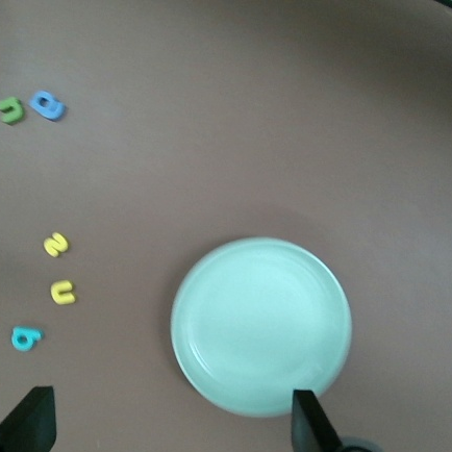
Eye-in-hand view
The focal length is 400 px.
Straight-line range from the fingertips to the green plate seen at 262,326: 314 millimetres.
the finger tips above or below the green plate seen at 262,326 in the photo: Below.
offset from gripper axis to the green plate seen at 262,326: Right 82 millimetres, down 62 millimetres.
